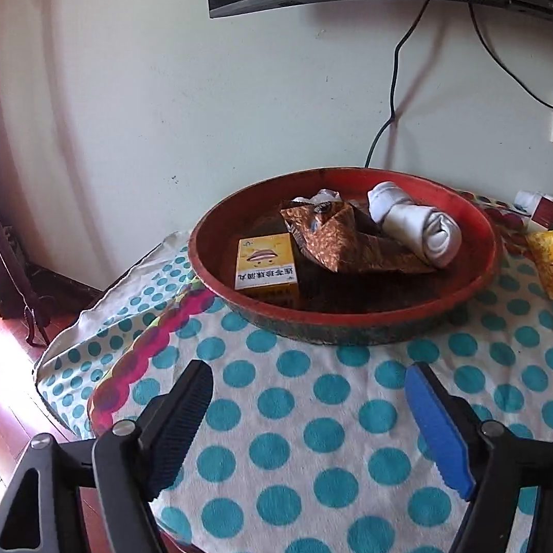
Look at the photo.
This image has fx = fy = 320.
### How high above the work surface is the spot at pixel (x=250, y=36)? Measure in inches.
It's 10.5 in up.

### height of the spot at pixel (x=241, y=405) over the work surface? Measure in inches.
It's 0.0 in up.

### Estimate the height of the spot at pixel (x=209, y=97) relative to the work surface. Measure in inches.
Its height is 6.4 in.

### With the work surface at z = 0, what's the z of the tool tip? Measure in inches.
The tips are 3.0 in up.

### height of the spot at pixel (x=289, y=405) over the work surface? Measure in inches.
Its height is 0.0 in.

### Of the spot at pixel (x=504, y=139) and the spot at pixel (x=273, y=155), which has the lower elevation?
The spot at pixel (x=273, y=155) is lower.

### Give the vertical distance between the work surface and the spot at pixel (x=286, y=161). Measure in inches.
It's 0.9 in up.

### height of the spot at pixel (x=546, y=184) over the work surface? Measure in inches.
It's 1.7 in up.

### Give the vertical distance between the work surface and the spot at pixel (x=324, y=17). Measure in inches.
Its height is 11.1 in.

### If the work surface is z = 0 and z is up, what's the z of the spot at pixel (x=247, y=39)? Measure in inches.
It's 10.3 in up.

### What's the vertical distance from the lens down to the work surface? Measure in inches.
It's 7.1 in up.

